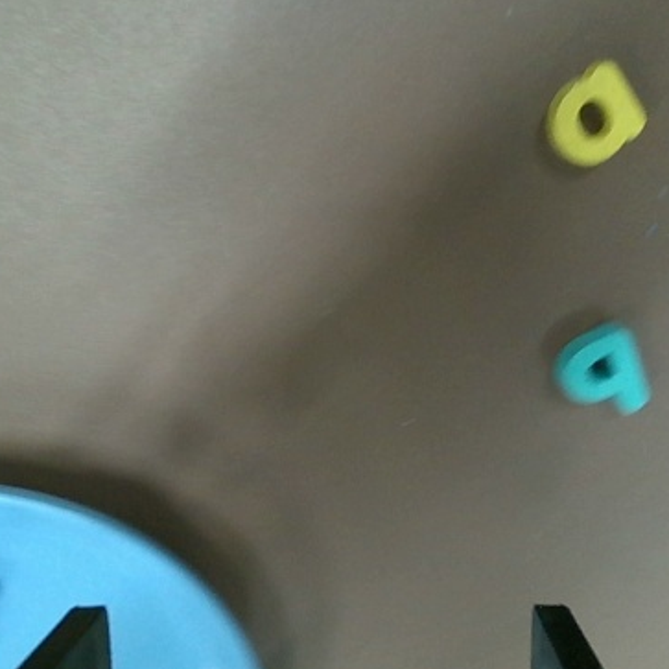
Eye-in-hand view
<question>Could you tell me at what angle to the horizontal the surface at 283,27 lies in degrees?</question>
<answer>0</answer>
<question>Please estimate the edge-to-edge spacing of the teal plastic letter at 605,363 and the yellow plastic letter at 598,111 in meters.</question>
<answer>0.053</answer>
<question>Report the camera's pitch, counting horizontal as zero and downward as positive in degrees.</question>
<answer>72</answer>
